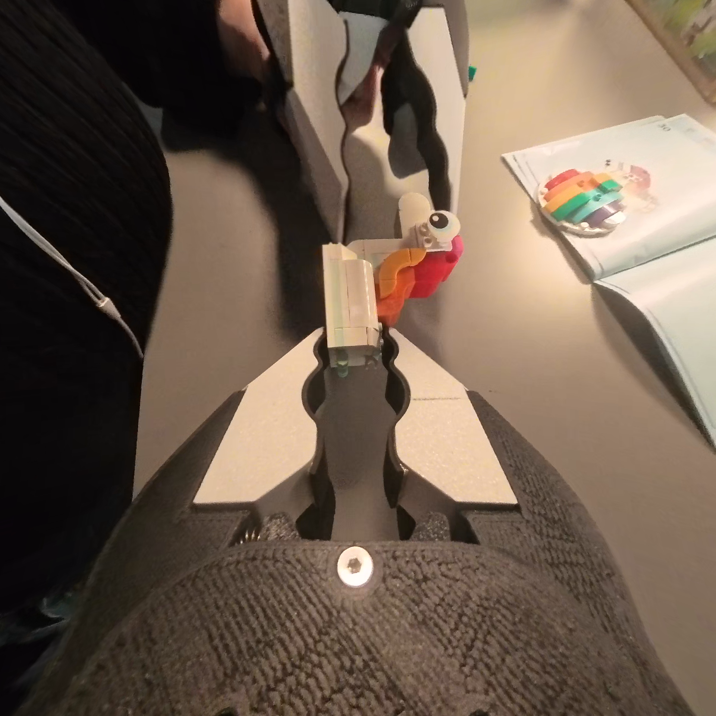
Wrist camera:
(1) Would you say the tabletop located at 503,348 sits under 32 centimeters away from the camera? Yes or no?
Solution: yes
